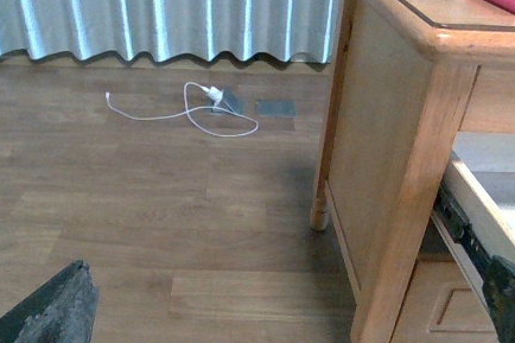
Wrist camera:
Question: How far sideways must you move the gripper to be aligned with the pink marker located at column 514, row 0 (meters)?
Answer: 0.225 meters to the right

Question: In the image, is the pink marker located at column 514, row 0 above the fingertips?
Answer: yes

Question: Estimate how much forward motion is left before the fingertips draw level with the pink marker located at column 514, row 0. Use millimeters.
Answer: about 343 millimeters

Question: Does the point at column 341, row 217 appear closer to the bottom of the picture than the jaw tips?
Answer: no

